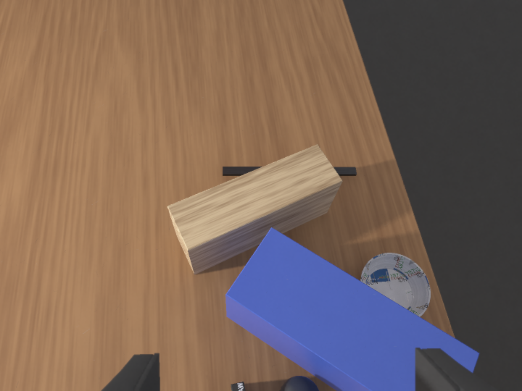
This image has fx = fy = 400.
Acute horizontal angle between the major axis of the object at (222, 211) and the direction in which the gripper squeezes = 26 degrees
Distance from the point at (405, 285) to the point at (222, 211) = 24 centimetres
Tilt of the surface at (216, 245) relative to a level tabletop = 90 degrees
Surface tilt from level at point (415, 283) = 59 degrees
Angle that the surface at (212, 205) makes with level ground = 0 degrees
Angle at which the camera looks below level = 62 degrees
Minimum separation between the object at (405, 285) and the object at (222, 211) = 8 centimetres
